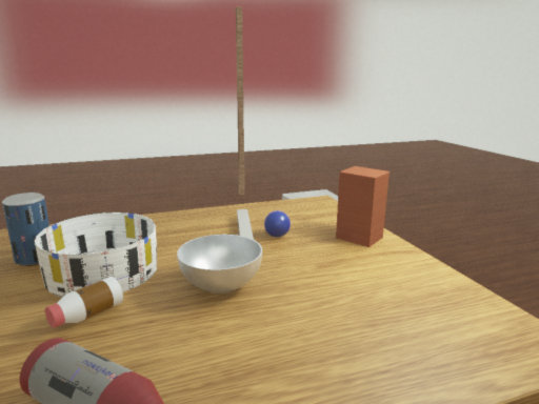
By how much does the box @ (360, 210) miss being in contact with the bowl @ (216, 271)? roughly 23.0 centimeters
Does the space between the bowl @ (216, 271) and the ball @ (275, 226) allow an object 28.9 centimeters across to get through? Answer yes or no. no
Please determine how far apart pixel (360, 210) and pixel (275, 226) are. roughly 17.5 centimeters
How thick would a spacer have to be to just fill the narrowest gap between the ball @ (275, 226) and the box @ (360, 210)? roughly 9.6 centimeters
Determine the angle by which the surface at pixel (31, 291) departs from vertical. roughly 90 degrees
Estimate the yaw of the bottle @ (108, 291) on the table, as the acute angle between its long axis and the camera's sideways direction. roughly 50 degrees
